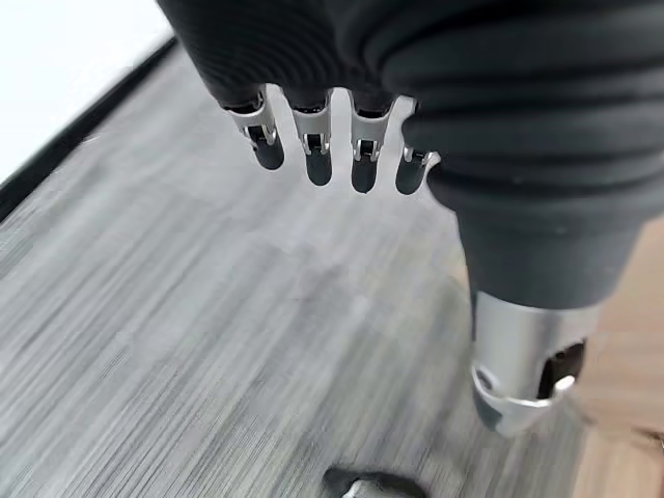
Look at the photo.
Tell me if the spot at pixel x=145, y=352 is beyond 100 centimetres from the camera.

no

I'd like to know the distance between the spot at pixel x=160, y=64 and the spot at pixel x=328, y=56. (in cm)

87.6 centimetres

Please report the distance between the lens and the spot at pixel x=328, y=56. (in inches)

2.8 inches

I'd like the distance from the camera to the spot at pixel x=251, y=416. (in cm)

56.1 centimetres

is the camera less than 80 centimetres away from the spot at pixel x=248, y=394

yes

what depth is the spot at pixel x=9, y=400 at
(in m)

0.512 metres

